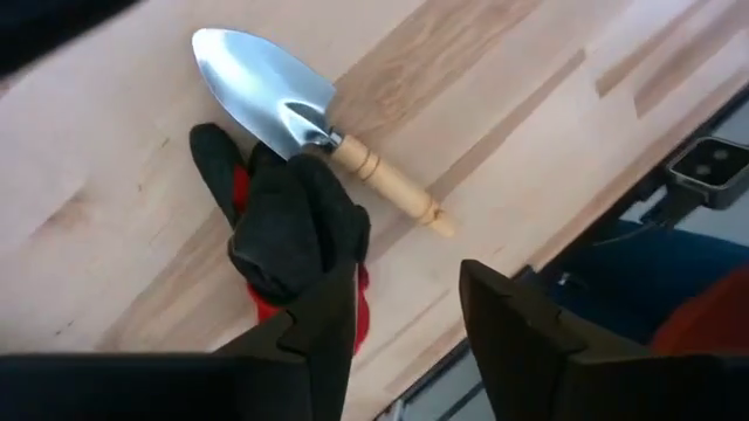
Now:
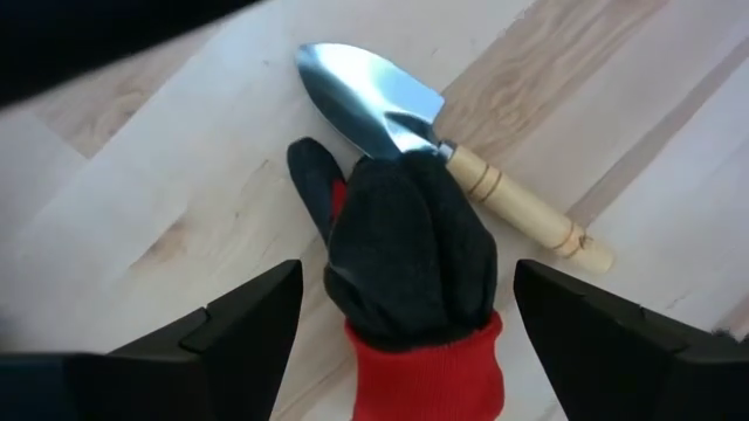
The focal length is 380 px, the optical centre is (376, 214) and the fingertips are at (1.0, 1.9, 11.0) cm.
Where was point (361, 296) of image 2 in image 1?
[261, 270]
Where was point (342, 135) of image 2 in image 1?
[242, 123]
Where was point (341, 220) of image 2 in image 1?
[245, 218]
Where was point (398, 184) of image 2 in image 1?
[291, 185]
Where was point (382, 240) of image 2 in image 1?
[276, 231]
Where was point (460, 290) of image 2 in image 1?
[337, 260]
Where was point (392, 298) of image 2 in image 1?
[284, 273]
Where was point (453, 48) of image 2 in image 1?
[346, 43]
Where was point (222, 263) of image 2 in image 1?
[127, 232]
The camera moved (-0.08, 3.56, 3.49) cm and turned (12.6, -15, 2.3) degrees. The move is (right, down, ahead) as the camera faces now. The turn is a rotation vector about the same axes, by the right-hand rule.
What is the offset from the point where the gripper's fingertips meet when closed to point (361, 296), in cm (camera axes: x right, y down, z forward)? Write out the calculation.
Same point in image 1: (261, 270)
Lens distortion: small
Corrected for the turn = (261, 270) rotated by (-12.6, 15, -2.3) degrees = (365, 358)
Disparity in y = 358 - 296 = 62 px
Pixels from centre = 358 - 214 = 144 px
Depth = (focal length * move down - pixels from centre * move ahead) / disparity = (380 * 3.56 - 144 * 3.49) / 62 = (1352.8 - 502.56) / 62 = 850.24 / 62 = 13.7 cm
Right of the camera = (x - centre x) * depth / focal length = (361 - 376) * 13.7 / 380 = -0.5 cm
Down from the camera = (y - centre y) * depth / focal length = (296 - 214) * 13.7 / 380 = 3.0 cm
Offset = (right, down, depth) - fingertips = (-0.5, 3.0, 13.7) - (1.0, 1.9, 11.0) = (-1.5, 1.1, 2.7) cm
Between the fingers? no
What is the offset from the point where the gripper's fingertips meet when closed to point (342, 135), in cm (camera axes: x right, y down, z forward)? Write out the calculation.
Same point in image 1: (242, 123)
Lens distortion: small
Corrected for the turn = (242, 123) rotated by (-12.6, 15, -2.3) degrees = (347, 214)
Disparity in y = 214 - 135 = 79 px
Pixels from centre = 214 - 214 = 0 px
Depth = (focal length * move down - pixels from centre * move ahead) / disparity = (380 * 3.56 - 0 * 3.49) / 79 = (1352.8 - 0) / 79 = 1352.8 / 79 = 17.1 cm
Right of the camera = (x - centre x) * depth / focal length = (342 - 376) * 17.1 / 380 = -1.5 cm
Down from the camera = (y - centre y) * depth / focal length = (135 - 214) * 17.1 / 380 = -3.6 cm
Offset = (right, down, depth) - fingertips = (-1.5, -3.6, 17.1) - (1.0, 1.9, 11.0) = (-2.5, -5.5, 6.1) cm
Between the fingers? no
